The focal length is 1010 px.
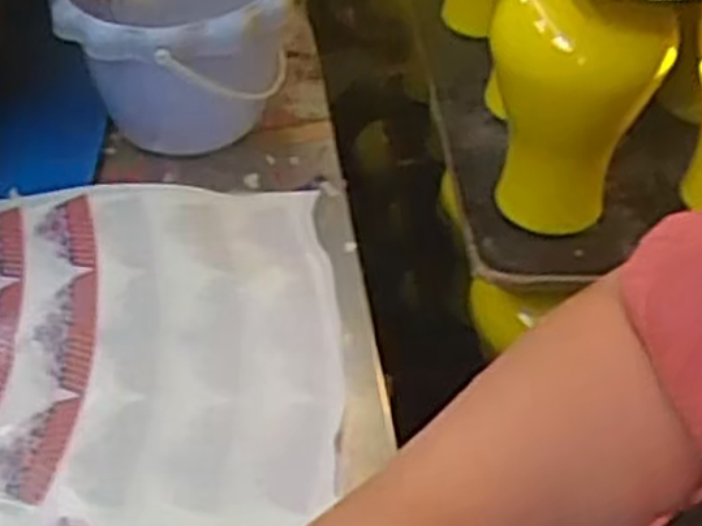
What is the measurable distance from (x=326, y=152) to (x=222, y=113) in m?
0.081

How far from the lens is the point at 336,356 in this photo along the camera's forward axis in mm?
555

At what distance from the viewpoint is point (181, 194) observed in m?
0.629

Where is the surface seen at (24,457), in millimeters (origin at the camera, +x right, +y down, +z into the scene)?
(-163, 98, 496)

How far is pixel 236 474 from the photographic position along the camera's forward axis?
0.495 metres

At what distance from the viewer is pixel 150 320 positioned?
0.557 metres

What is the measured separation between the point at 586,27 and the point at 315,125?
0.191 m

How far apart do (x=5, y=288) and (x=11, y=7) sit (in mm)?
230

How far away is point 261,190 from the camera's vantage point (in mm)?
654

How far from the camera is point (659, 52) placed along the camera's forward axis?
62.6 cm

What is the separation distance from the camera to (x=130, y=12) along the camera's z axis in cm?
69.0

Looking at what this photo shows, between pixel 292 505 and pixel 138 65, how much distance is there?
0.273 meters

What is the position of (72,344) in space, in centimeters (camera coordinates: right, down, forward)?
(-15.4, 4.5, 54.8)

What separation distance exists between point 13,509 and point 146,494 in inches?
2.50

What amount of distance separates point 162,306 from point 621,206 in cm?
36.5

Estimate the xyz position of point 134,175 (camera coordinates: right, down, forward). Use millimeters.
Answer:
(-140, -56, 638)

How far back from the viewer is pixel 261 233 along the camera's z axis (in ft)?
2.025

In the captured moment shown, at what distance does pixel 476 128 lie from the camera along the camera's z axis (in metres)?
0.825
